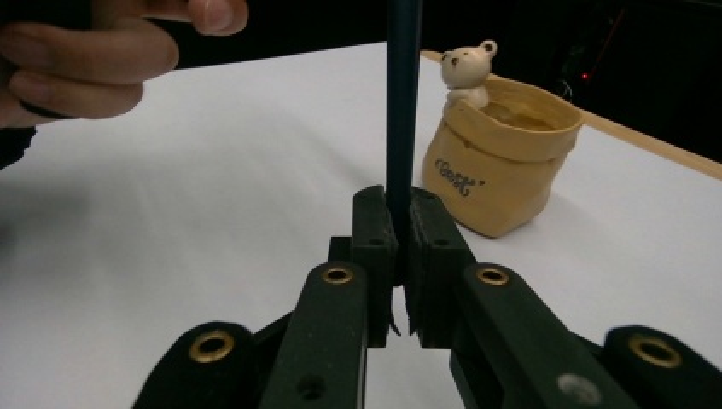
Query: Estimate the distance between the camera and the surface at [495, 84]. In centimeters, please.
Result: 24.2cm.
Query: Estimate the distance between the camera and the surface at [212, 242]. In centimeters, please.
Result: 21.5cm.
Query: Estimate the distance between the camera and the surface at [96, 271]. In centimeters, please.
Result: 19.2cm.
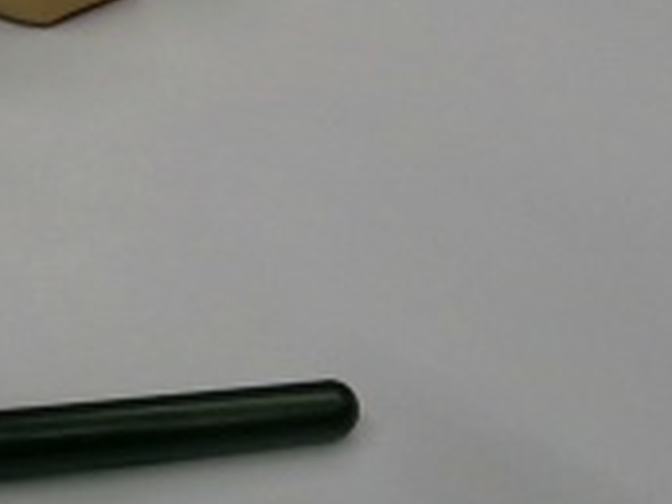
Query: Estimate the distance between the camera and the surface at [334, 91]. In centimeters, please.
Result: 27.4cm.
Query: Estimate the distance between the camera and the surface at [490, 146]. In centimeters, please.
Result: 26.3cm.
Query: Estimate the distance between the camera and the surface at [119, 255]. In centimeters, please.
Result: 20.5cm.
